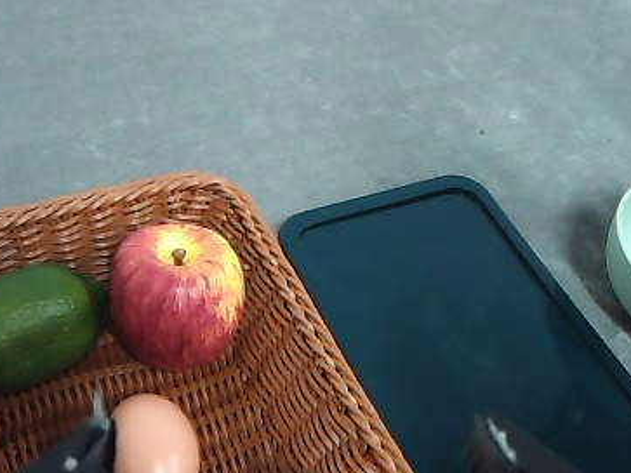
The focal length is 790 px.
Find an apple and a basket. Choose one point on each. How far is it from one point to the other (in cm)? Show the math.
Apple: at (178, 280), depth ≈ 38.7 cm
Basket: at (282, 414), depth ≈ 41.6 cm
Offset across the image ≈ 8.8 cm
Depth offset = 41.6 − 38.7 = 2.9 cm
Total distance = √(offset across the image² + depth offset²) = √(8.8² + 2.9²) = 9.3 cm
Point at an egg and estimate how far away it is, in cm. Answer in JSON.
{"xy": [159, 446], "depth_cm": 36.6}
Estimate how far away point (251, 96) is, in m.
0.61
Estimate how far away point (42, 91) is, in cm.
57.8
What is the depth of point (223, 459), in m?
0.41
